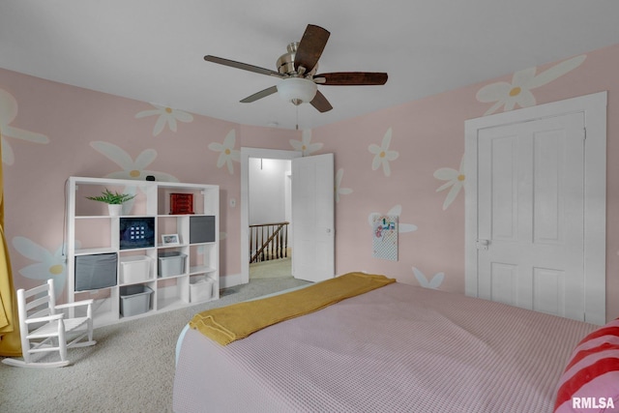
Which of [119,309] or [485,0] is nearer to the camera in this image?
[485,0]

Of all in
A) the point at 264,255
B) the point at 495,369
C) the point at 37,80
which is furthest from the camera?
the point at 264,255

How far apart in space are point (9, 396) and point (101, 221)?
5.46 feet

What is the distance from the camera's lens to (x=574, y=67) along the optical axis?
94.5 inches

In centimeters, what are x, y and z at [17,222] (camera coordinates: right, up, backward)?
(-265, -15, -267)

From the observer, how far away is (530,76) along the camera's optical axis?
2.60 meters

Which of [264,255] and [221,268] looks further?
[264,255]

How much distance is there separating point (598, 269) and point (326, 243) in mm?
2833

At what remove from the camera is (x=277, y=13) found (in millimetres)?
1874

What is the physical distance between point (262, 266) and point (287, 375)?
468 centimetres

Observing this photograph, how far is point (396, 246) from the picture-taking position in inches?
142

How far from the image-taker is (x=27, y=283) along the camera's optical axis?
2.74 metres

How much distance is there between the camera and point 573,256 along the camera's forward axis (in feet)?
7.88

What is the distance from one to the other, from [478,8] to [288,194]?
678 centimetres

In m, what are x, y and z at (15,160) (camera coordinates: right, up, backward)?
(-2.66, 0.42, -2.67)

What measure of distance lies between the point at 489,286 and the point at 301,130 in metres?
3.37

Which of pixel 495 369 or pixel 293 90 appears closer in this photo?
pixel 495 369

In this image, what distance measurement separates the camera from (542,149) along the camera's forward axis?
2.55 metres

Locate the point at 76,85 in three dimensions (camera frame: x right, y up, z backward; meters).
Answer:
(-2.35, 1.22, -2.96)

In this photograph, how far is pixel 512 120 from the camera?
2.69 m

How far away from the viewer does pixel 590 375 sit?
822mm

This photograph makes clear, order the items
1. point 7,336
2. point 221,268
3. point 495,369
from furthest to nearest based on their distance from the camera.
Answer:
point 221,268
point 7,336
point 495,369

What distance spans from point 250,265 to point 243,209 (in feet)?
6.09
